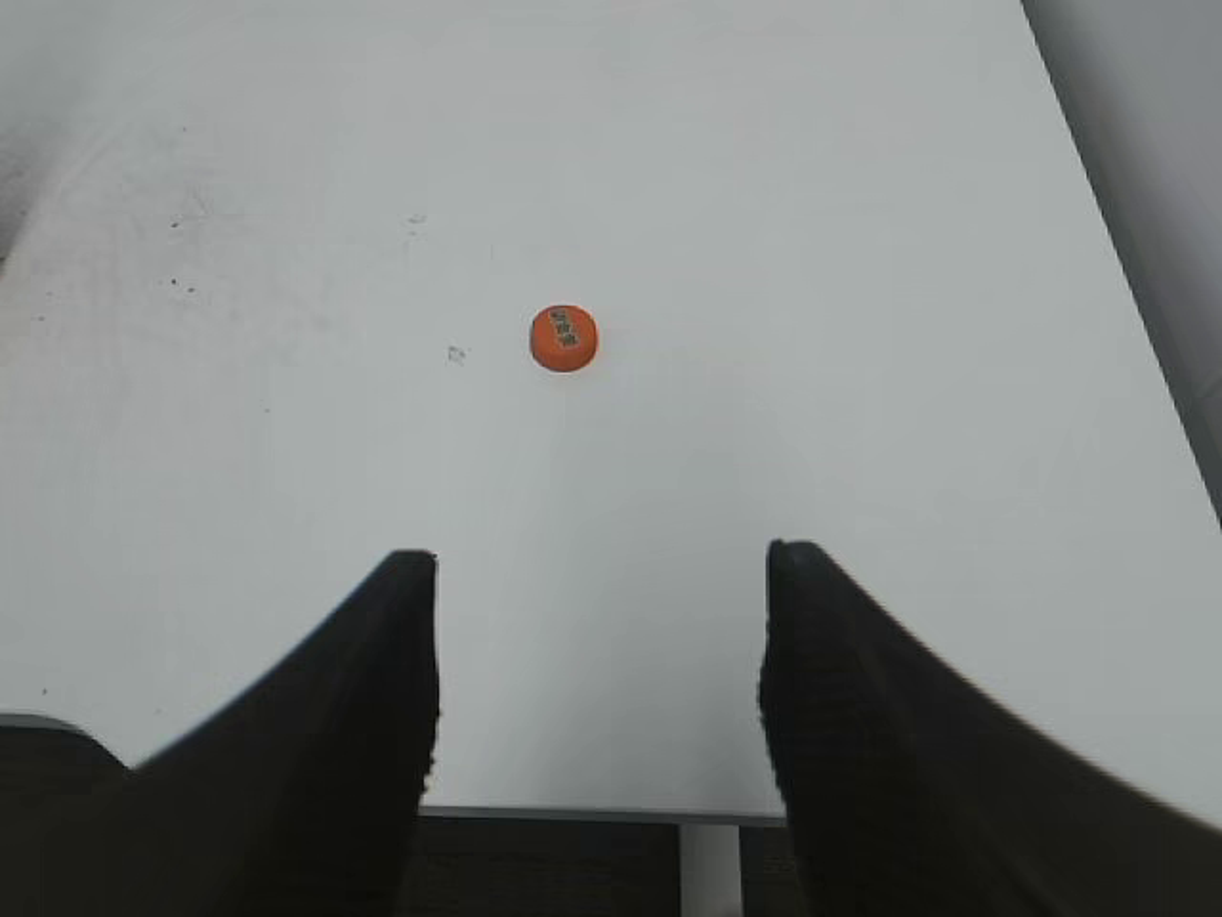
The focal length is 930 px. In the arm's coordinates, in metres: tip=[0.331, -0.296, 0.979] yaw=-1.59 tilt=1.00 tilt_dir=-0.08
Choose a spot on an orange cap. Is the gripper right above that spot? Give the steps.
Orange cap: at (562, 329)
Where the gripper would land: (539, 866)
Offset right in the picture ≈ 0.005 m
Offset up in the picture ≈ 0.208 m
Picture right, in the arm's axes = (cos(yaw), sin(yaw)) = (cos(-1.59), sin(-1.59)) = (-0.019, -1.000)
Picture up, in the arm's axes = (-sin(yaw), cos(yaw)) = (1.000, -0.019)
Move = offset right × picture right + offset up × picture up = 0.005 × (-0.019, -1.000) + 0.208 × (1.000, -0.019) = (0.208, -0.009) m
New position = tip + move = (0.331, -0.296) + (0.208, -0.009) = (0.539, -0.305) m
Length of the move = √(0.208² + (-0.009)²) = 0.208 m
Lined up (within 0.02 m)? 0.208 ≥ 0.02, so no
